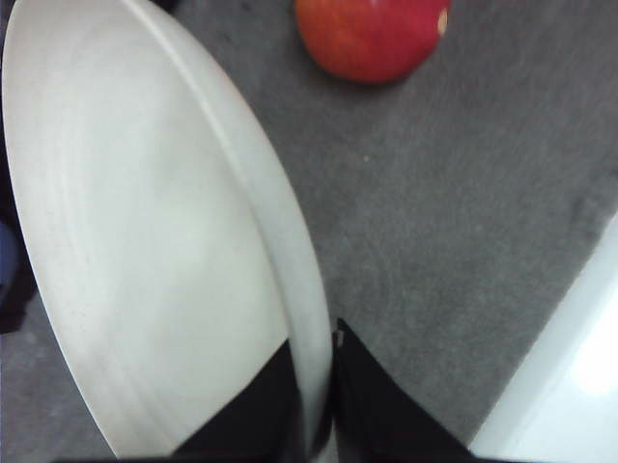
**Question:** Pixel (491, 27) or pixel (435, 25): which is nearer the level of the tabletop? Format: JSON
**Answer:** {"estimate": "pixel (491, 27)"}

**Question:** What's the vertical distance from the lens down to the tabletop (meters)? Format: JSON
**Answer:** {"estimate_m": 0.265}

